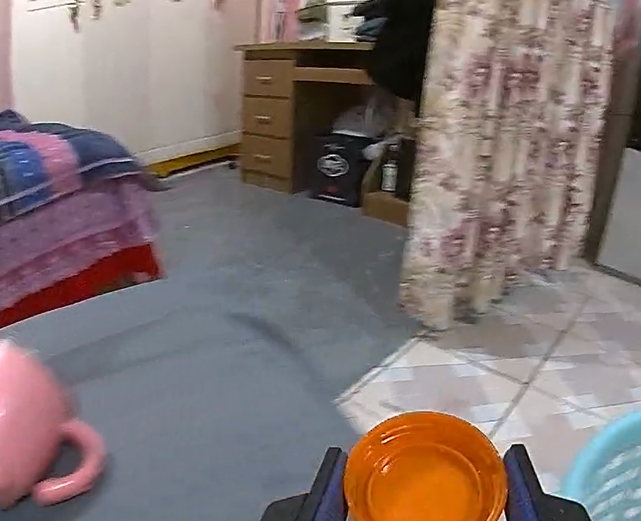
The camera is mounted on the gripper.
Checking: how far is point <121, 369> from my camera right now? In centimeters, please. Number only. 32.0
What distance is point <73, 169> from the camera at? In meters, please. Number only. 1.058
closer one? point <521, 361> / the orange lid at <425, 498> orange lid at <425, 498>
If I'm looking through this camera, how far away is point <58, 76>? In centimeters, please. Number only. 209.7
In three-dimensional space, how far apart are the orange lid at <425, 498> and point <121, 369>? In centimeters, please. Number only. 27.4
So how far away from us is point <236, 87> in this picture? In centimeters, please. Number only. 296.0
